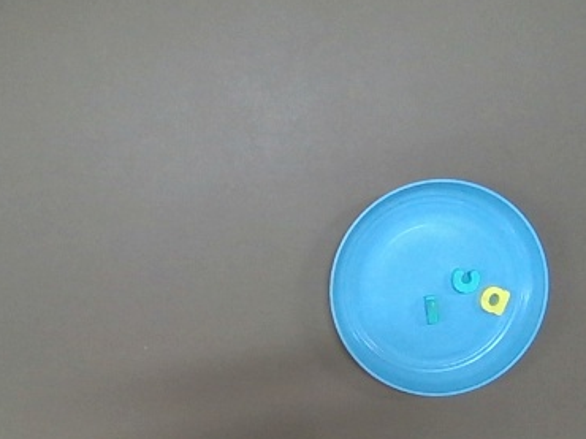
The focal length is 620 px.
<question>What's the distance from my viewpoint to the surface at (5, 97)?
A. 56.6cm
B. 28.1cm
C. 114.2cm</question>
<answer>A. 56.6cm</answer>
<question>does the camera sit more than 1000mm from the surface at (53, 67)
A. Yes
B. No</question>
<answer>B. No</answer>
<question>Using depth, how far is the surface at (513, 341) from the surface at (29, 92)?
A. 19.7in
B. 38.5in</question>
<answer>A. 19.7in</answer>
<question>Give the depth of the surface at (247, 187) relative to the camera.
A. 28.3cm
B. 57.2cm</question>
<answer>B. 57.2cm</answer>
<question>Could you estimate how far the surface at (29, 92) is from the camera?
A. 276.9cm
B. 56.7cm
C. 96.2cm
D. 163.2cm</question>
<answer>B. 56.7cm</answer>
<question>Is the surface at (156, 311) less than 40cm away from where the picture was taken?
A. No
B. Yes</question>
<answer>A. No</answer>
